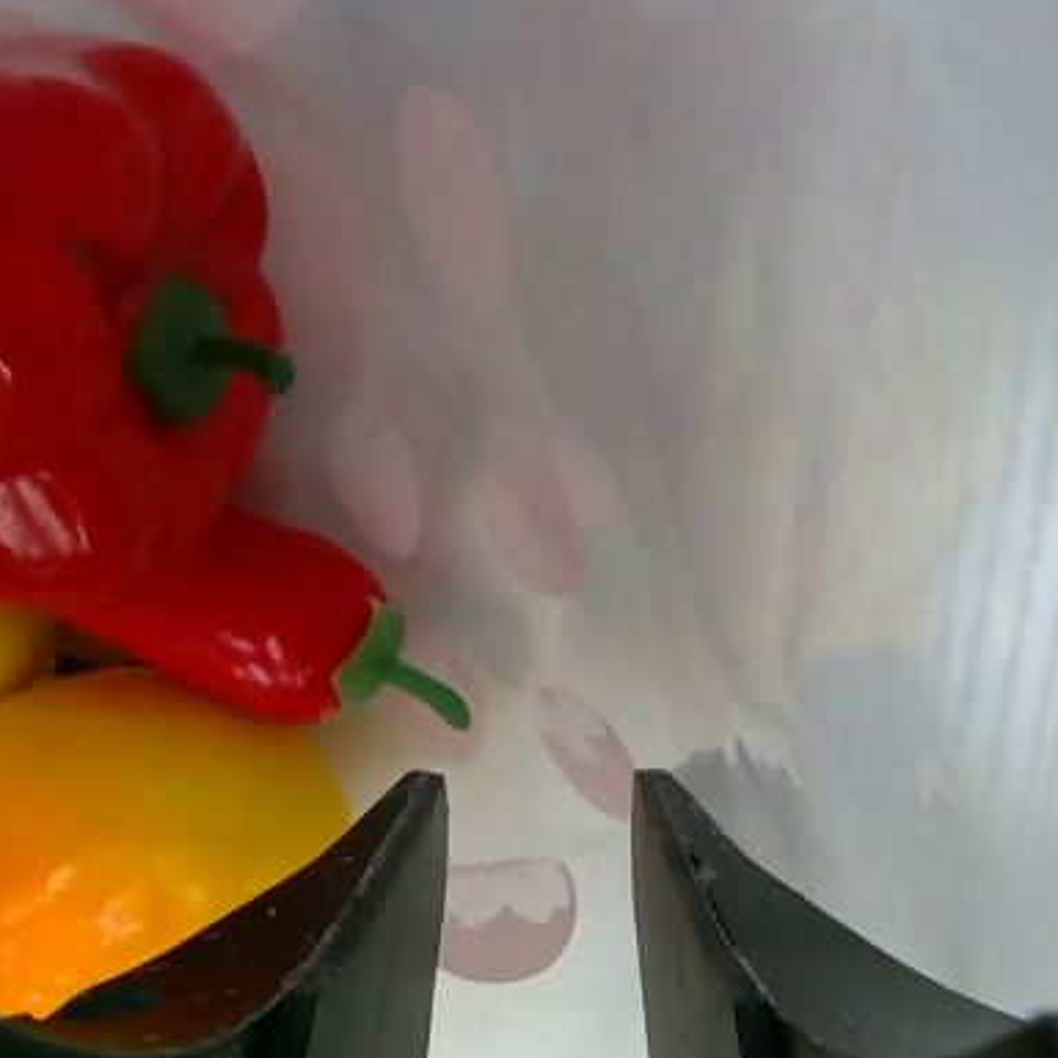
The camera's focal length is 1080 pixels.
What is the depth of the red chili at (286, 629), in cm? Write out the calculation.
True size: about 2.8 cm
Edges: (252, 710), (325, 541)
Apparent size = sqrt((325 - 252)^2 + (710 - 541)^2) = 184 px
Distance = focal length * true size / apparent size = 1080 * 2.8 / 184 = 16.4 cm
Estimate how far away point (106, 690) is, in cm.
16.4
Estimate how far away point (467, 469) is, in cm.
19.3
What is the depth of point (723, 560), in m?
0.19
